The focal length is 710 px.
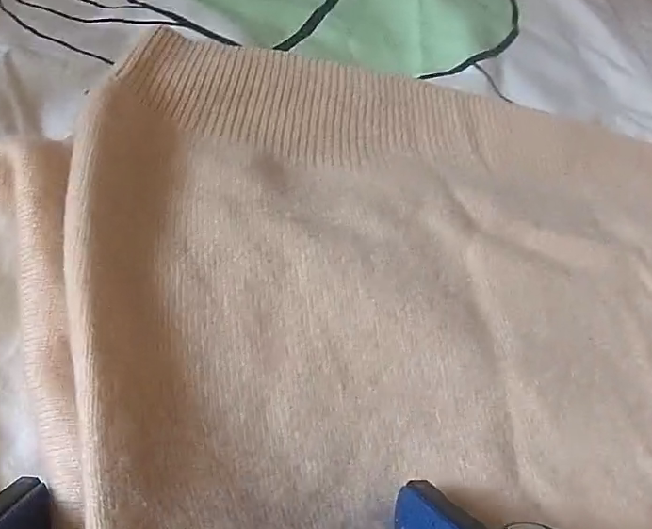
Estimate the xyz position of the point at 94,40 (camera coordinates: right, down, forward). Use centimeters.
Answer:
(-8.6, -8.8, 25.0)

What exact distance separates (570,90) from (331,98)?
0.498 ft

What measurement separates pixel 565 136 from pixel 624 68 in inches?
5.63

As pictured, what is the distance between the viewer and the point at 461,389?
17.7 centimetres

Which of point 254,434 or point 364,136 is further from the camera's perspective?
point 364,136

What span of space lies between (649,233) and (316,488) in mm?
176

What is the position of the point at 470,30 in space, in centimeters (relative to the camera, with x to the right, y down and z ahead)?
(7.2, -11.3, 32.2)

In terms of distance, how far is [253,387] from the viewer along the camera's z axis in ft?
0.52

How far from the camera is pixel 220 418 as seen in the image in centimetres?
14.9

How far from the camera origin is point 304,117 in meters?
0.23

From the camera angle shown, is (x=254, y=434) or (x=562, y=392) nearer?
(x=254, y=434)

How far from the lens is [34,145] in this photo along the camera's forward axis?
6.59 inches

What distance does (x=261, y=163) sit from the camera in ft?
0.69

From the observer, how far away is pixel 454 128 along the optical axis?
0.849 ft

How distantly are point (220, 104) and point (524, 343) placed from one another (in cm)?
11.8

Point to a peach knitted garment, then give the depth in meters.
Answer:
(422, 307), 0.191 meters

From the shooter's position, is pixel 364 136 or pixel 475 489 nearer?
pixel 475 489

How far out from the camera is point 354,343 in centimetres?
17.5
